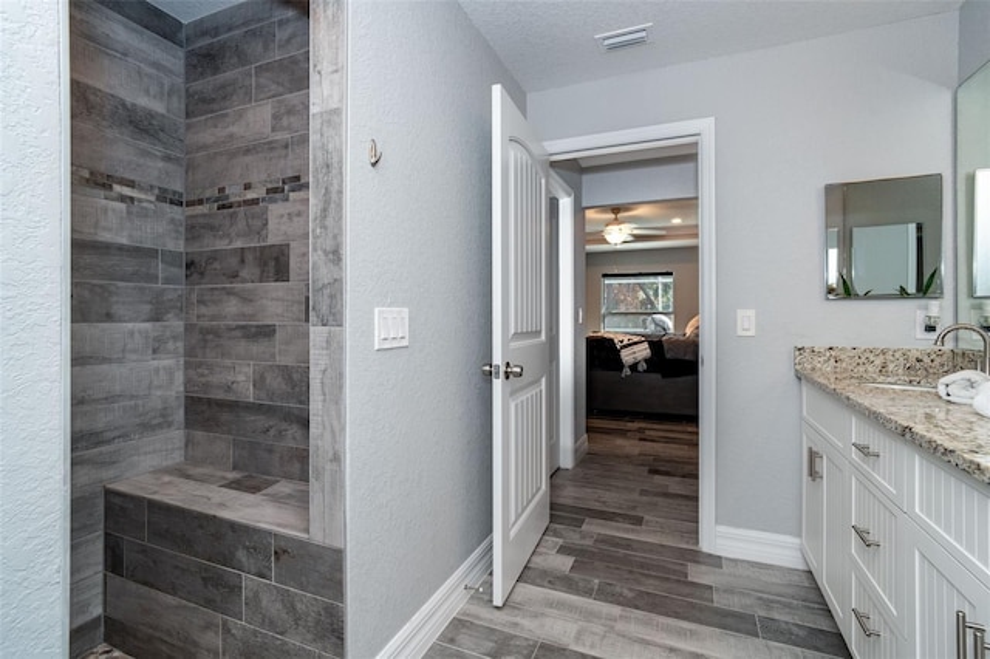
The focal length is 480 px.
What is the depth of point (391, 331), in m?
1.479
